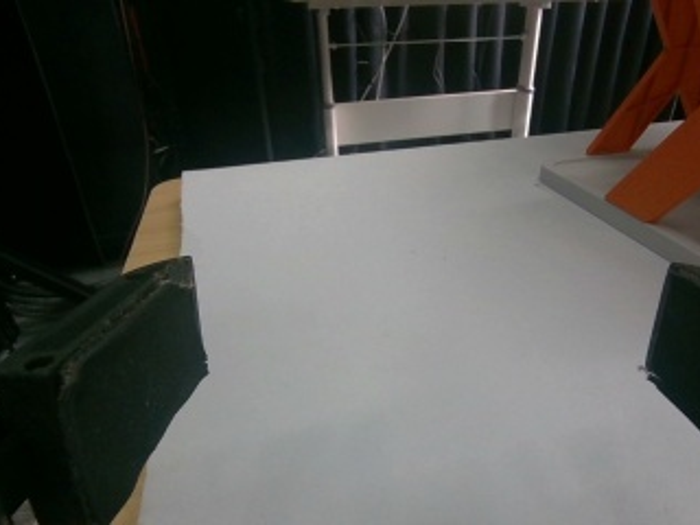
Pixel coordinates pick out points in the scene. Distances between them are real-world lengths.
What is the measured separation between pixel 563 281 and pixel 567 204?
0.100 m

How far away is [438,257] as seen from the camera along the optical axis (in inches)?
10.23

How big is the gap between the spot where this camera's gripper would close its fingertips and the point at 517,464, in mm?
74

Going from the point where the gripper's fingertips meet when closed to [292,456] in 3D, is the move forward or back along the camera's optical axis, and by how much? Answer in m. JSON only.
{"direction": "forward", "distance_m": 0.042}

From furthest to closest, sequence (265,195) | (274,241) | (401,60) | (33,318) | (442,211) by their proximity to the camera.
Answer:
(401,60) > (33,318) > (265,195) > (442,211) > (274,241)

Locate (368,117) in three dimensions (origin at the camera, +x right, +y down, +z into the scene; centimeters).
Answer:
(6.9, -51.5, 167.9)

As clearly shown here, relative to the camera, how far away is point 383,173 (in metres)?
0.379

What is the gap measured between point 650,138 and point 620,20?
70.16 inches

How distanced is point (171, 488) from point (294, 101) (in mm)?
1601

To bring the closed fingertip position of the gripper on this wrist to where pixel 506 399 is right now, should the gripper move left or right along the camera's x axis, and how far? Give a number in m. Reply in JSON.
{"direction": "right", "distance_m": 0.040}

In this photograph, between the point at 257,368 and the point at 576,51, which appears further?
the point at 576,51

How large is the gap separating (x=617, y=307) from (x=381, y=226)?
0.141 meters

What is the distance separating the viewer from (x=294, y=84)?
159.7 cm

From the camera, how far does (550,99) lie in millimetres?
1965

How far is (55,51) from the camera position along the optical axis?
3.941 feet

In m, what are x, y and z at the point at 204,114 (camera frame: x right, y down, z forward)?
(-0.462, -0.473, 1.550)

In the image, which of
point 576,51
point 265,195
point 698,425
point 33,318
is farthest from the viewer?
point 576,51

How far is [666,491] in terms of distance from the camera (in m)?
0.133

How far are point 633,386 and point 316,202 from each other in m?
0.229

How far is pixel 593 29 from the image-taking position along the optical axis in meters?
1.814

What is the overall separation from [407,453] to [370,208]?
196 mm

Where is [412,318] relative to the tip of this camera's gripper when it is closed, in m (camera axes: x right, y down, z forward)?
(0.011, 0.018, 0.101)

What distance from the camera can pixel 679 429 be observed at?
0.493 ft

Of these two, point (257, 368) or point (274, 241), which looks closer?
point (257, 368)

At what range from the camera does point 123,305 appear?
0.074 metres

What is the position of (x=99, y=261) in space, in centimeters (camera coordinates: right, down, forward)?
(-73.5, -0.3, 144.5)

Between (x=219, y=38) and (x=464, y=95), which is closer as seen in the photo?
(x=219, y=38)
